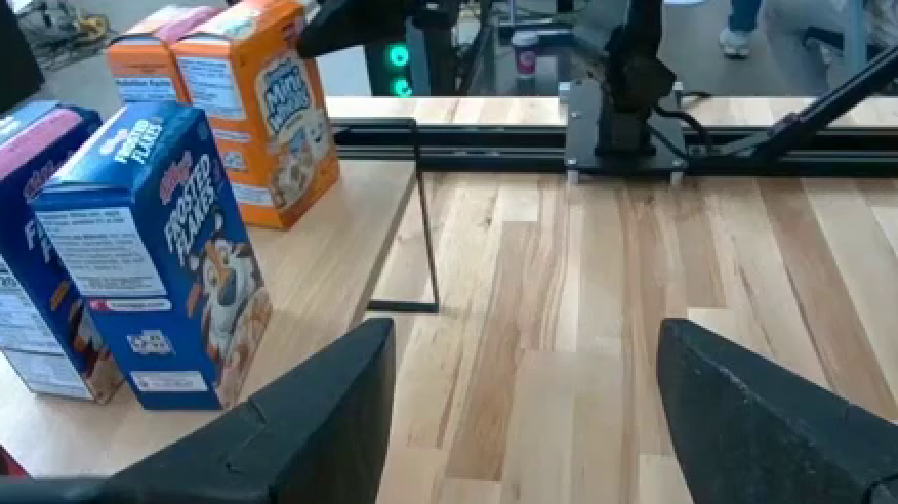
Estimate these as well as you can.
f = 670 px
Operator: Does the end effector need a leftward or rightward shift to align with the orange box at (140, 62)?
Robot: Looks like left.
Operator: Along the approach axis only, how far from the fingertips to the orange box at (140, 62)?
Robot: Approximately 278 millimetres.
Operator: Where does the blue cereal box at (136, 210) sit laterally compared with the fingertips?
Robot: Roughly 135 millimetres left for the blue cereal box at (136, 210).
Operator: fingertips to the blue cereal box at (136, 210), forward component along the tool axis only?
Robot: The blue cereal box at (136, 210) is 133 millimetres ahead.
